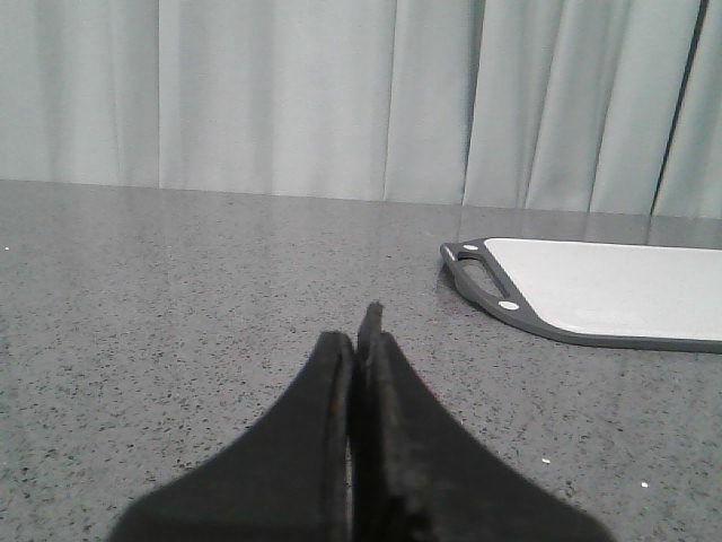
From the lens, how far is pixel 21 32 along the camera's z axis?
71.2 centimetres

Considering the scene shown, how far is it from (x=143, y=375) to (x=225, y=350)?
0.169 ft

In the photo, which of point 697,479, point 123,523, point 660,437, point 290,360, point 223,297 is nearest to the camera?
point 123,523

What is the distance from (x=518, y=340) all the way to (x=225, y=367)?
203mm

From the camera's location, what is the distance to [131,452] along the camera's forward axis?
0.259m

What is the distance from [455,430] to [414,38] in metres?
0.718

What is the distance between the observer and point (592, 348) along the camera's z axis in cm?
39.1

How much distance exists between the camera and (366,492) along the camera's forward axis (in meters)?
0.084

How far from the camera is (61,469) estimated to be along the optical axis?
0.808 feet

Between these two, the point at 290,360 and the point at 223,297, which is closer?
the point at 290,360

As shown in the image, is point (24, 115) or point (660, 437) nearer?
point (660, 437)

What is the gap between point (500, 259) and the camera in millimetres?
558

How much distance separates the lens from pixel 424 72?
2.448 ft

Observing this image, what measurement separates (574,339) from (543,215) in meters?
0.423

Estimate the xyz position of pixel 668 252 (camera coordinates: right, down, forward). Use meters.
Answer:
(0.340, 0.007, 0.620)

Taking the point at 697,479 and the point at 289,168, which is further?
the point at 289,168

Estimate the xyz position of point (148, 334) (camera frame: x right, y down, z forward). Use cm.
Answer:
(-14.3, 5.9, 37.1)

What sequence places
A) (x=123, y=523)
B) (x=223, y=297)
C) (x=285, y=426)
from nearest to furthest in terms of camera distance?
(x=123, y=523) → (x=285, y=426) → (x=223, y=297)

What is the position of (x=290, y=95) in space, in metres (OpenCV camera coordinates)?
(-0.097, -0.204, 0.751)

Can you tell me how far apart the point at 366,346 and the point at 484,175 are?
0.713 metres

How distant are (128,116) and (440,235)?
1.478 ft

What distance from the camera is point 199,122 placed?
2.489 ft

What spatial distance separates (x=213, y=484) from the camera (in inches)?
2.43
